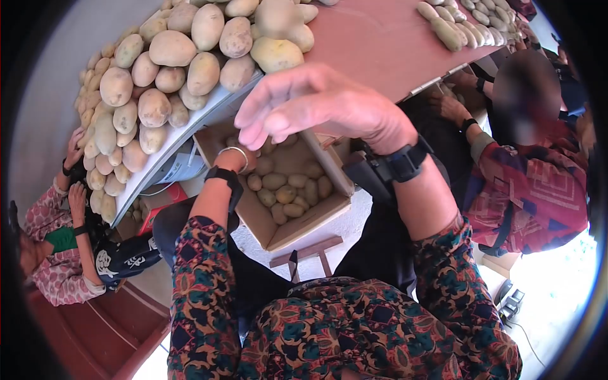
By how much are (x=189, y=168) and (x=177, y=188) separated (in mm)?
206

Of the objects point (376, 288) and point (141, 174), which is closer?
point (376, 288)

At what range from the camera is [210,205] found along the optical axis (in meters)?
0.282

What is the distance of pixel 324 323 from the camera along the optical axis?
0.197 m

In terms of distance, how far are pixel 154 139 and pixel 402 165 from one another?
1.324ft

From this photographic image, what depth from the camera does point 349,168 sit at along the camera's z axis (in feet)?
0.758

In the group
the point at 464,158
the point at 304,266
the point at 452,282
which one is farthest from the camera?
the point at 304,266

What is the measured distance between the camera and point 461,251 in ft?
0.623

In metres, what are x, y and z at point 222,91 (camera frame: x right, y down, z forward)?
(-0.152, -0.188, 0.303)

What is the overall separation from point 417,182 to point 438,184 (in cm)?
3.0

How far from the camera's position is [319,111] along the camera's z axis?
0.129 metres

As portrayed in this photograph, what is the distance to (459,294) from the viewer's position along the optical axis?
0.492 ft

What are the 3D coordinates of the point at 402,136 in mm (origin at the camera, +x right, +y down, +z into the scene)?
(98, -55, 170)

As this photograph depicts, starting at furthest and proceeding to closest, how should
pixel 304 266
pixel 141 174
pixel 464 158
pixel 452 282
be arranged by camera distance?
pixel 304 266 → pixel 464 158 → pixel 141 174 → pixel 452 282

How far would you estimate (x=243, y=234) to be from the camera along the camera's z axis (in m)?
0.754

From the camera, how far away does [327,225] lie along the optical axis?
0.744m

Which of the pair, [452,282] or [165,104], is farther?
[165,104]

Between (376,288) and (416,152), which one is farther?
(376,288)

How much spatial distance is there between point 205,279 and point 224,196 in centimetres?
14.9

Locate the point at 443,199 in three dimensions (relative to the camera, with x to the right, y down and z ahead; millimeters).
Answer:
(164, 9, 187)

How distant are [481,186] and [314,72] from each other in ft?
1.747

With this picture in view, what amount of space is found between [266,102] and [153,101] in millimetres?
245

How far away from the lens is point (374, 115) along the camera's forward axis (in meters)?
0.149
